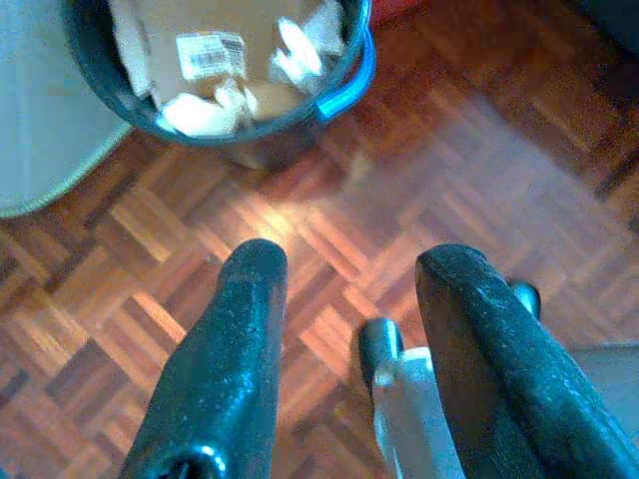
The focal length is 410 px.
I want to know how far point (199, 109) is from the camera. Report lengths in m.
0.497
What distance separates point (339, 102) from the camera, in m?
0.395
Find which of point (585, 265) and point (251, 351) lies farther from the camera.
point (585, 265)
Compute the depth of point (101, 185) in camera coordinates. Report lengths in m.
0.676
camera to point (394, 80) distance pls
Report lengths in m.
0.645
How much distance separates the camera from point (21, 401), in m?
0.712
